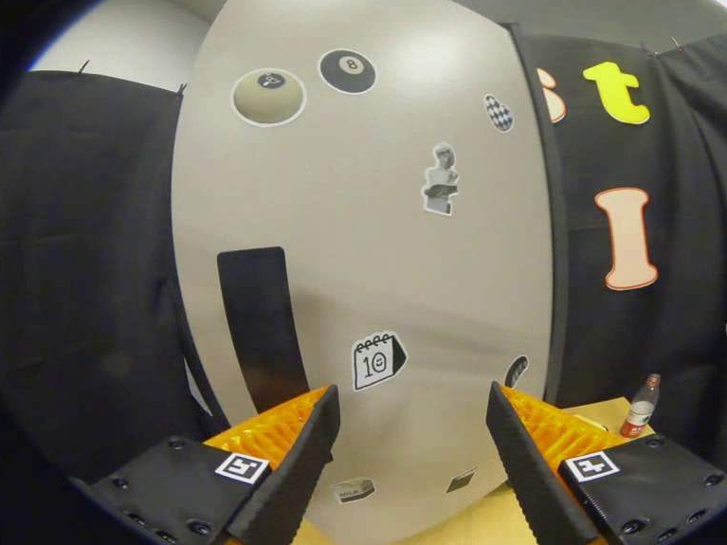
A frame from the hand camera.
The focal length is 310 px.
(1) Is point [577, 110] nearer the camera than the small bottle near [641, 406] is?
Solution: No.
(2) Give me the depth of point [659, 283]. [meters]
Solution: 0.688 meters.
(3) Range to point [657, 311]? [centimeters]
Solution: 69.4 centimeters.
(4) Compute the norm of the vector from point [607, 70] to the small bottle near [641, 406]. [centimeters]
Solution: 133.2 centimeters.
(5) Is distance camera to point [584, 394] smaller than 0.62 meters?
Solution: No.
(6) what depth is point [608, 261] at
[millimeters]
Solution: 774 millimeters.
